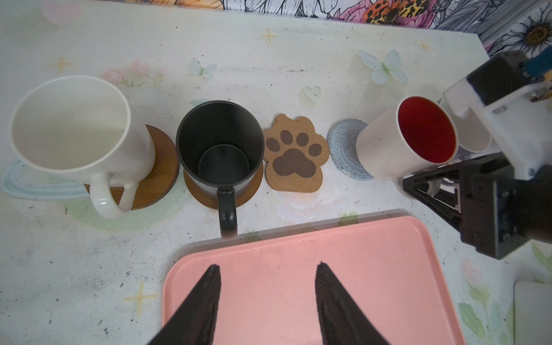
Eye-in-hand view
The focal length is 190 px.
### open gripper how much for the red-lined mug @ (380, 150), in inches? A rough figure will do.
3 inches.

### What's the as-the-crow-flies distance from the grey-blue coaster @ (344, 145) to the white mug @ (71, 125), in inches? A rough figure will do.
14 inches.

### Nearer to camera: the grey-blue coaster @ (344, 145), or the white mug @ (71, 125)?
The white mug.

### Tell me which of the red-lined mug @ (380, 150) and the paw coaster @ (293, 155) sits nearer to the lens.
The red-lined mug.

